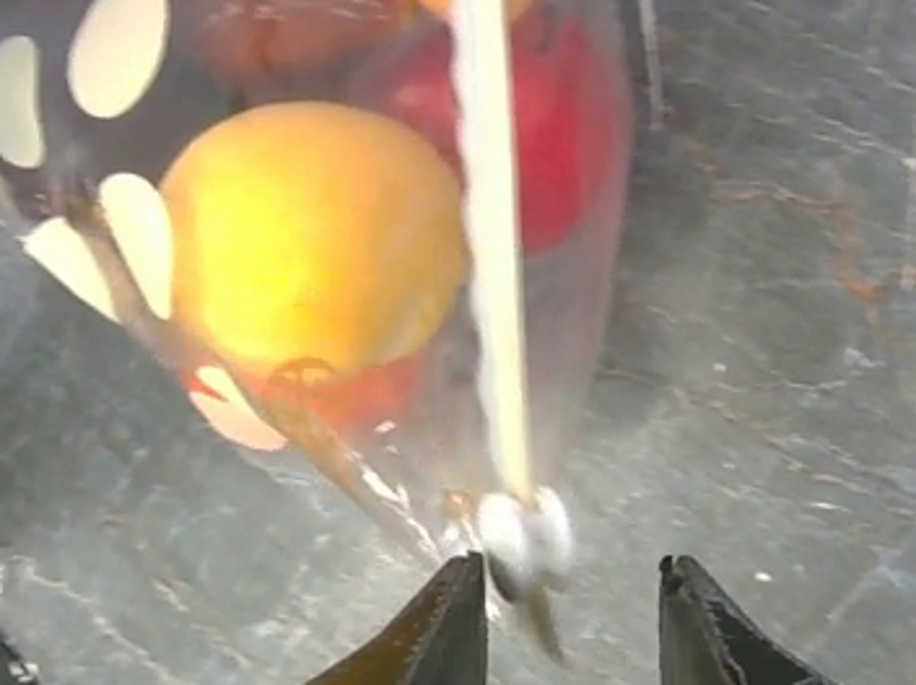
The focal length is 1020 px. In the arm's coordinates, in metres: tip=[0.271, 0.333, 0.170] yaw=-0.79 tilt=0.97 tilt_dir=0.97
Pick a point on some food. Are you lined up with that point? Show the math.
Food: pixel (320, 258)
Going straight down, the gripper lands at: (710, 540)
Gap right in the picture ≈ -0.051 m
Gap up in the picture ≈ 0.054 m
Picture right, in the arm's axes = (cos(yaw), sin(yaw)) = (cos(-0.79), sin(-0.79)) = (0.704, -0.710)
Picture up, in the arm's axes = (-sin(yaw), cos(yaw)) = (0.710, 0.704)
Move = gap right × picture right + gap up × picture up = -0.051 × (0.704, -0.710) + 0.054 × (0.710, 0.704) = (0.002, 0.074) m
Goal = tip + move = (0.271, 0.333) + (0.002, 0.074) = (0.273, 0.407) m
Distance to move = √(0.002² + 0.074²) = 0.074 m
Lined up (within 0.02 m)? 0.074 ≥ 0.02, so no
